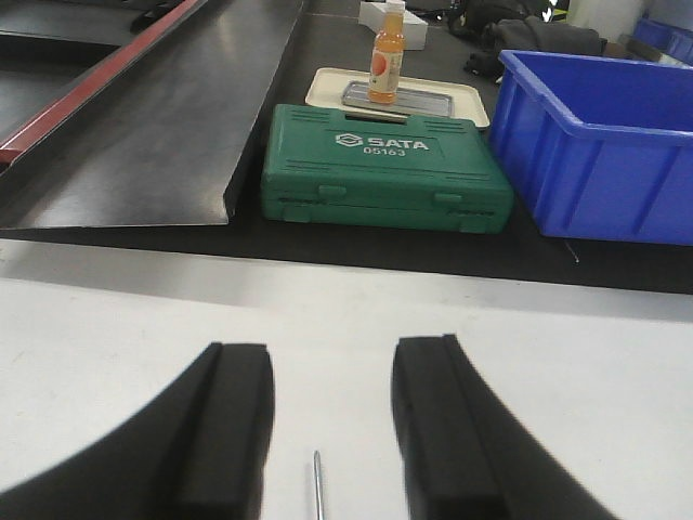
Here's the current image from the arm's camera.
Looking at this photo, what's the depth of pixel (127,31)? Reply in plain English.
I'd estimate 1797 millimetres.
Which one is less deep in the scene, pixel (659,72) or pixel (213,406)? Reply in plain English.
That would be pixel (213,406).
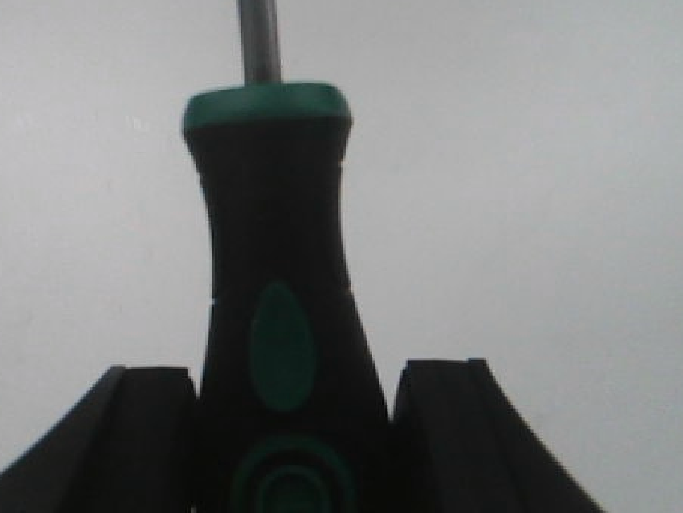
Looking at this photo, what's the depth of pixel (239,343)? Reply in plain English.
I'd estimate 102 millimetres.
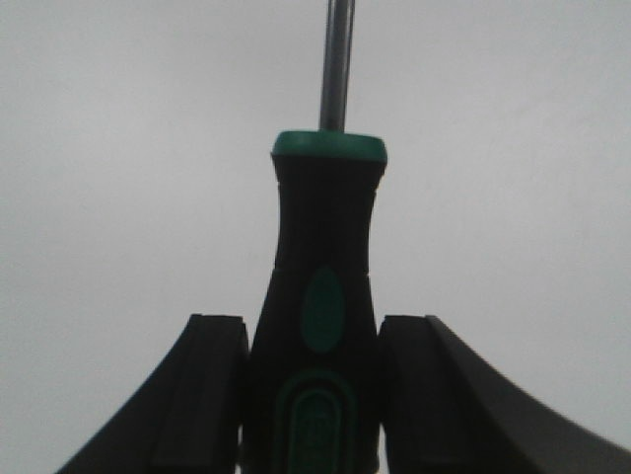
Looking at this photo, what's the depth of pixel (295,90)? Reply in plain English.
I'd estimate 369 millimetres.
